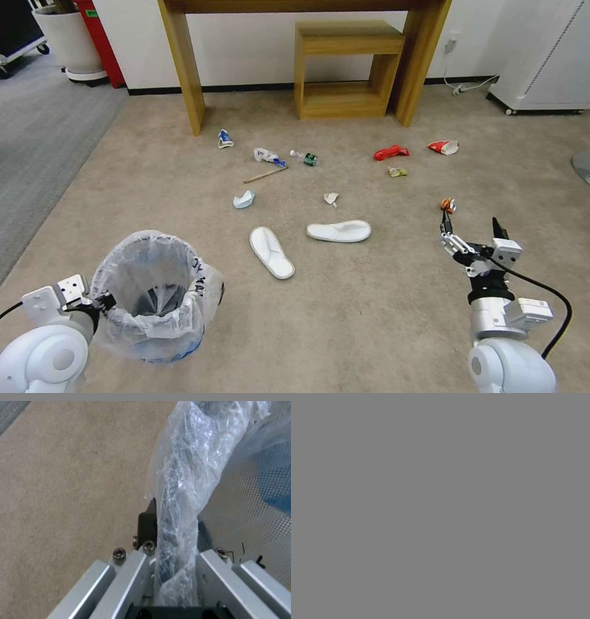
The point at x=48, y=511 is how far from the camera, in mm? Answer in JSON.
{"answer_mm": 436}
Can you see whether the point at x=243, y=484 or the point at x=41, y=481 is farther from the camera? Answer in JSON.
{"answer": "point at x=41, y=481"}
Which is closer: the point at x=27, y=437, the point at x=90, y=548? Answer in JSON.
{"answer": "point at x=90, y=548"}
